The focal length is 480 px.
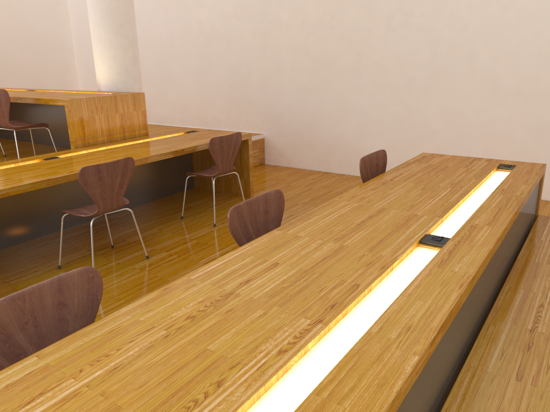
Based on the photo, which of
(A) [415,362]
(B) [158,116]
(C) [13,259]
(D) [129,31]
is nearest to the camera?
(A) [415,362]

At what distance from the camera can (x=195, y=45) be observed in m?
6.06

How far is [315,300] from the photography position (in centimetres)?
133

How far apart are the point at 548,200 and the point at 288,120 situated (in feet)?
9.18

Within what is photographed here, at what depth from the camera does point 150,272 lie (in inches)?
116

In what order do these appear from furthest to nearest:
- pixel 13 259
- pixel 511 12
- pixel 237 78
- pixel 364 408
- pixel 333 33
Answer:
pixel 237 78
pixel 333 33
pixel 511 12
pixel 13 259
pixel 364 408

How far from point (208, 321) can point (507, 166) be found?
2352 millimetres

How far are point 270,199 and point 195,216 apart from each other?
6.54 ft

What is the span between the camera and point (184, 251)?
10.7 ft

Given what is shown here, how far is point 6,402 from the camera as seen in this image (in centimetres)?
96

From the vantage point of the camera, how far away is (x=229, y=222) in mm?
1857

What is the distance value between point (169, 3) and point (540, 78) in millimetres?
4438

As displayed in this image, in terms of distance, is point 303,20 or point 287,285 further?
point 303,20

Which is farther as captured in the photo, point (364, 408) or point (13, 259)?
point (13, 259)

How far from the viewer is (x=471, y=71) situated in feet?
14.1

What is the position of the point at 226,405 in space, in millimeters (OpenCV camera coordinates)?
(-95, 393, 938)

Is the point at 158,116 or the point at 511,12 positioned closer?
the point at 511,12

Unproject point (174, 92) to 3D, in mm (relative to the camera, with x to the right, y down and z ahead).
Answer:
(-1371, -1553, 6482)

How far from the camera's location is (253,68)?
18.5ft

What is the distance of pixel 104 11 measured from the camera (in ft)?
14.3

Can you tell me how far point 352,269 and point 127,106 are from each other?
126 inches

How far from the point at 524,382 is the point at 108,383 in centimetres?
121

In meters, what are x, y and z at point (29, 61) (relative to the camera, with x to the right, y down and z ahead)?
(-3.59, -2.11, 6.96)
